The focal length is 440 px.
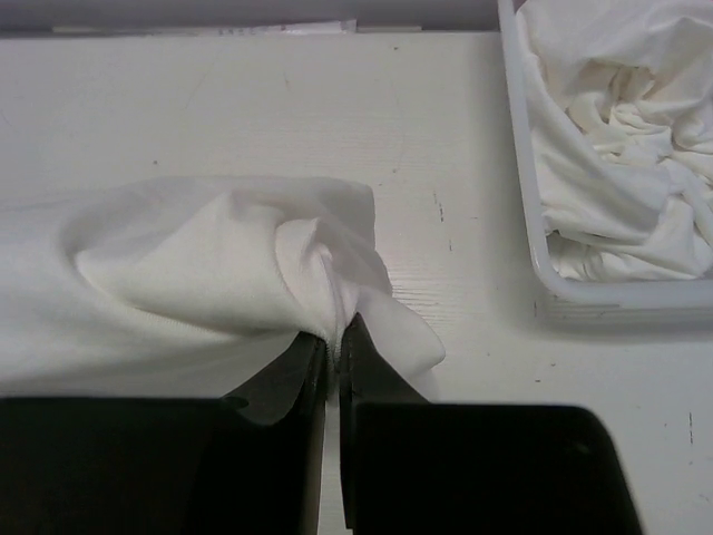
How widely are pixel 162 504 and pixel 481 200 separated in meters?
0.466

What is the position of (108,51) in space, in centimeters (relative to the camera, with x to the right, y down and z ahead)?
(-30.3, -27.1, 52.6)

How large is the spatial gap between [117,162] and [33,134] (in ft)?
0.368

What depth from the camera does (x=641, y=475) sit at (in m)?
0.390

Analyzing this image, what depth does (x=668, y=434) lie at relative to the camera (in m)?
0.397

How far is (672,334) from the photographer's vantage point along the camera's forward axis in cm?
41.9

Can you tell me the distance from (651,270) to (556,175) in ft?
0.368

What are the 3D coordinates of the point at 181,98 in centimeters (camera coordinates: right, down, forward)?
(-20.6, -20.5, 50.6)

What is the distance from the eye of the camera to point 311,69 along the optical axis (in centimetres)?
51.0

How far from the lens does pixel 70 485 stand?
3.0 centimetres

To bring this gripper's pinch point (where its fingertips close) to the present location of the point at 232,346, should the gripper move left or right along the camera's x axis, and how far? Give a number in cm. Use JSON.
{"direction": "left", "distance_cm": 3.3}

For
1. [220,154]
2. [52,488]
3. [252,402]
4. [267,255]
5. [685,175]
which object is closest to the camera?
[52,488]

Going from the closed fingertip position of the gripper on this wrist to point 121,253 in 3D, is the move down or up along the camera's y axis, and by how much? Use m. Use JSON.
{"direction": "up", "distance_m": 0.023}

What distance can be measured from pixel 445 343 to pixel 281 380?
355mm

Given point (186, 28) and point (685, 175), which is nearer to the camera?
point (685, 175)

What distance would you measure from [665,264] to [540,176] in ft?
0.416

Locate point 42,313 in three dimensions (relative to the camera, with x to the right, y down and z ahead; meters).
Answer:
(-0.098, 0.012, 0.134)

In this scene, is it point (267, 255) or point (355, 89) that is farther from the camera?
point (355, 89)

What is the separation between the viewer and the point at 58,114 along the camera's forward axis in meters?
0.507

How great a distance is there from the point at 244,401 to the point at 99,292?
84 millimetres

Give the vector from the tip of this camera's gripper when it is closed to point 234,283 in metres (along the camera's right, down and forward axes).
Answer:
(-0.030, -0.014, -0.021)

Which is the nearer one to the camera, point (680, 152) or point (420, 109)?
point (680, 152)

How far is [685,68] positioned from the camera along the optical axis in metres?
0.343

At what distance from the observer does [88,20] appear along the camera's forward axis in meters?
0.531

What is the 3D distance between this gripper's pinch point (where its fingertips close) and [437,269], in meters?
0.309

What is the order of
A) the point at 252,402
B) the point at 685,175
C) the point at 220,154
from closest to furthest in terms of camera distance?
the point at 252,402 → the point at 685,175 → the point at 220,154

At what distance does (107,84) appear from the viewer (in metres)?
0.515
